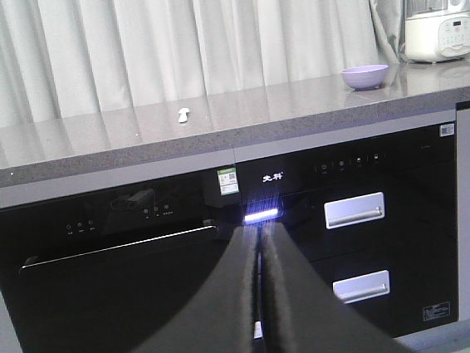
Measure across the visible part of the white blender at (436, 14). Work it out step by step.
Physical size ≈ 24.4 cm
Edge pixels: (405, 14), (469, 14)
Size in pixels = 469 - 405 = 64 px
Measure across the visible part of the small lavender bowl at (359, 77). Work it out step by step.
Physical size ≈ 11.6 cm
Edge pixels: (342, 77), (384, 77)
Size in pixels = 384 - 342 = 42 px
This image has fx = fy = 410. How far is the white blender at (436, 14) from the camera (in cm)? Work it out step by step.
Distance = focal length · physical size / size in pixels = 410 · 24.4 / 64 = 156.3 cm
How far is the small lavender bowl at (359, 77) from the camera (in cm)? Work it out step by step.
Distance = focal length · physical size / size in pixels = 410 · 11.6 / 42 = 113.2 cm
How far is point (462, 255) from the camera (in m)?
1.20
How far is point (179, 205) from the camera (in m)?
1.00
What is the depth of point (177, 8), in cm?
147.1
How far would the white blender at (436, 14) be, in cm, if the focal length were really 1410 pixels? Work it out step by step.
Distance = focal length · physical size / size in pixels = 1410 · 24.4 / 64 = 537.6 cm
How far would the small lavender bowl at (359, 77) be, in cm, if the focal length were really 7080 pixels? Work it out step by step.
Distance = focal length · physical size / size in pixels = 7080 · 11.6 / 42 = 1955.4 cm
